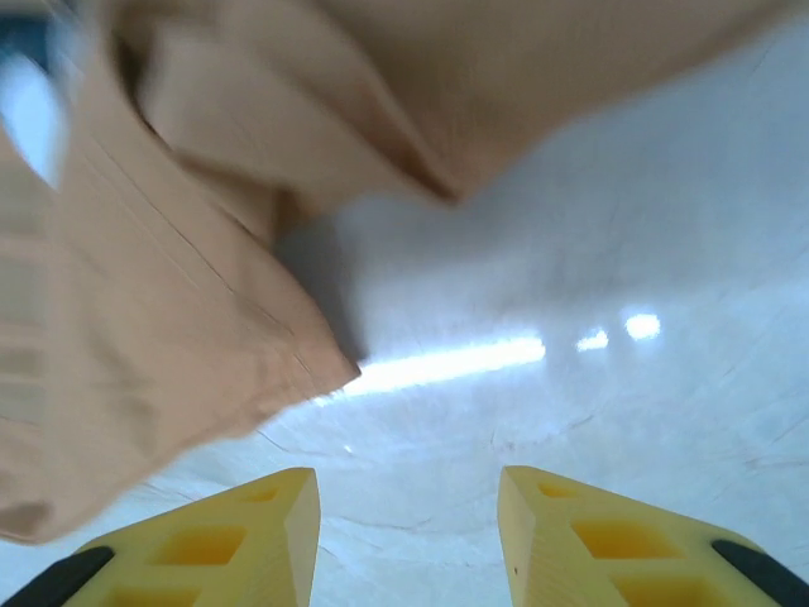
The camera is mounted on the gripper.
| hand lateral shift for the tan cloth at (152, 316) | 6.1 centimetres to the left. |
